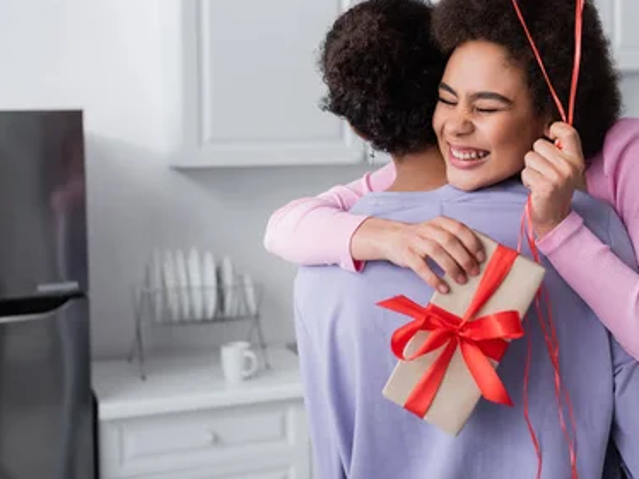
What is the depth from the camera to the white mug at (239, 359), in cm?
279.7
